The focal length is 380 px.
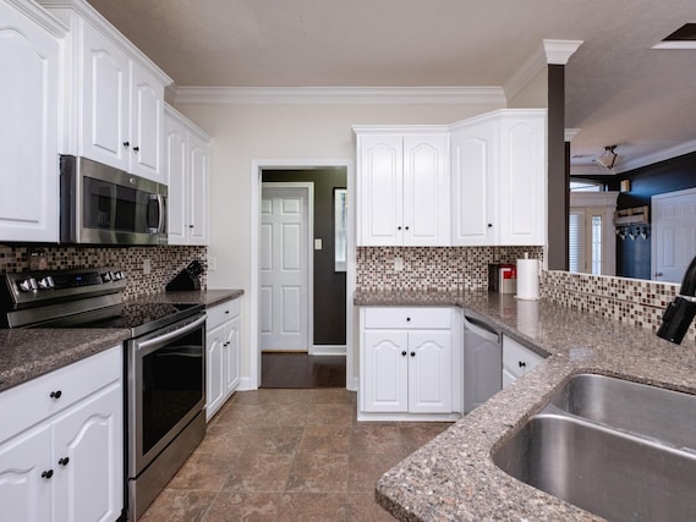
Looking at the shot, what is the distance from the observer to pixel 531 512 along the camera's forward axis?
0.45 m

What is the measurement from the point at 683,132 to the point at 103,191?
20.1ft

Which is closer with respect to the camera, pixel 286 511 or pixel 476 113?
pixel 286 511

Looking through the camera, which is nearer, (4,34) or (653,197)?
(4,34)

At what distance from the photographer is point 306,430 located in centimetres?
258

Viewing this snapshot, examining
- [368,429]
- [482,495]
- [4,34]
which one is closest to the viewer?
[482,495]

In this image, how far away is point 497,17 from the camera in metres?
2.24

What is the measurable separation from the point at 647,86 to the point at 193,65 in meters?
3.82

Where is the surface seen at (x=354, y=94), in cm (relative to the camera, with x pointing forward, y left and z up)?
(328, -6, 144)

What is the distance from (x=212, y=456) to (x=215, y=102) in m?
2.80

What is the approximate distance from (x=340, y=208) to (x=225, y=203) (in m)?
1.53

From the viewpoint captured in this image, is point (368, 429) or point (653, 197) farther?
point (653, 197)

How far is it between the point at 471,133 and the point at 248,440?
103 inches

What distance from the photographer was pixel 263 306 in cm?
468

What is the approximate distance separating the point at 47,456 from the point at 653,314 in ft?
7.52

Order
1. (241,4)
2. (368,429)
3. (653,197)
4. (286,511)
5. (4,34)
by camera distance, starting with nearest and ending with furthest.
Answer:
(4,34), (286,511), (241,4), (368,429), (653,197)

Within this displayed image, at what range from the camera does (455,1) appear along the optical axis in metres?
2.10

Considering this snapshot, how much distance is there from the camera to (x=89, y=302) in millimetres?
2090

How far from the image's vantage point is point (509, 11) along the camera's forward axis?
7.17 feet

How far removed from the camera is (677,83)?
10.6ft

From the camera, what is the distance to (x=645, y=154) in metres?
5.66

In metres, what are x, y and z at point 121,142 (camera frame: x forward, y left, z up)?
(1.97, 1.15, 0.60)

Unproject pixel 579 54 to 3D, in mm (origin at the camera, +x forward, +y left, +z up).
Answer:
(2672, -1651, 1475)
